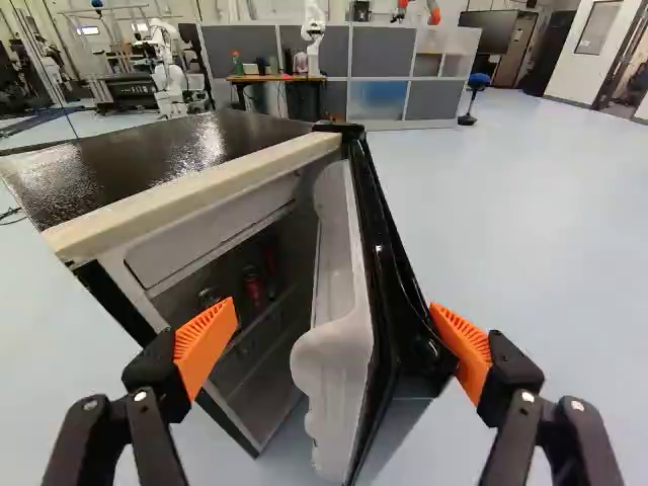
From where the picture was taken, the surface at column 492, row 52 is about 6516 mm away.
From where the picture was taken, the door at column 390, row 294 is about 158 mm away.
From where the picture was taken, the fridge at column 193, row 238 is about 373 mm away.
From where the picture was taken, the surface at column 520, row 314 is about 1119 mm away.
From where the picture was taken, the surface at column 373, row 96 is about 3309 mm away.
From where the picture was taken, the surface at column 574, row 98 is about 5465 mm away.
